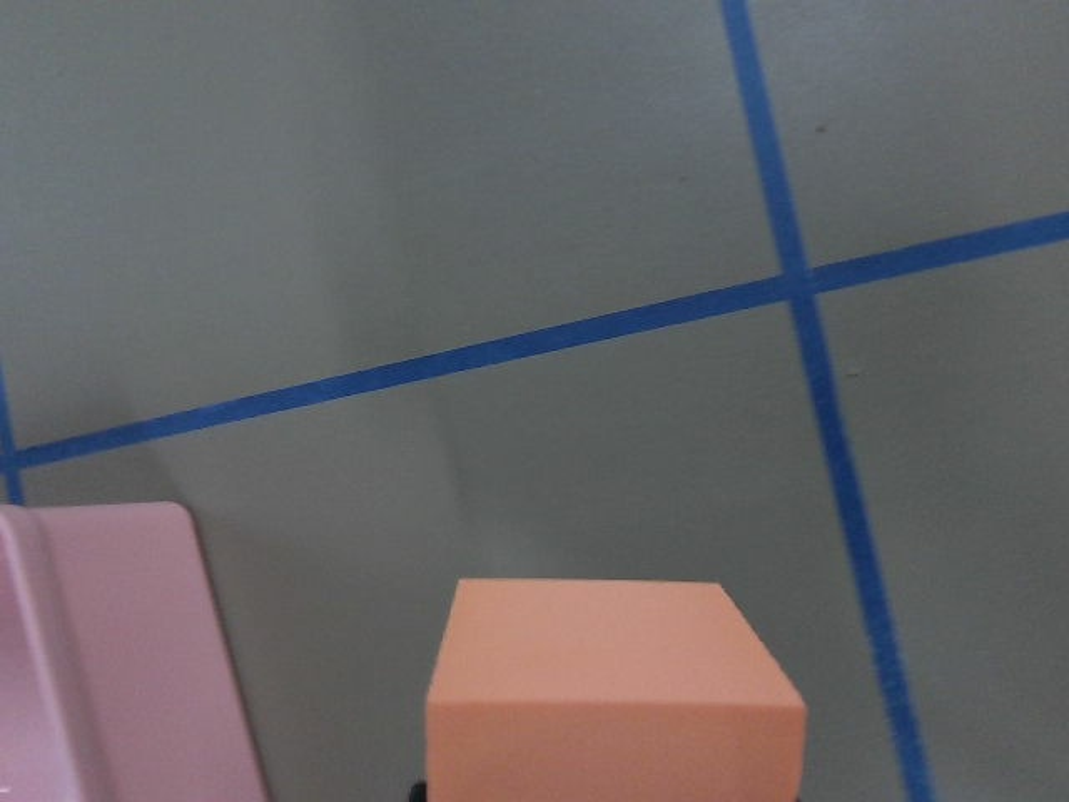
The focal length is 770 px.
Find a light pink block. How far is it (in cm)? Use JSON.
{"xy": [580, 692], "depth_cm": 11.3}
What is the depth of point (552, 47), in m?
0.322
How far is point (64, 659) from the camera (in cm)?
27.0
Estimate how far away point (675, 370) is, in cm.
30.8
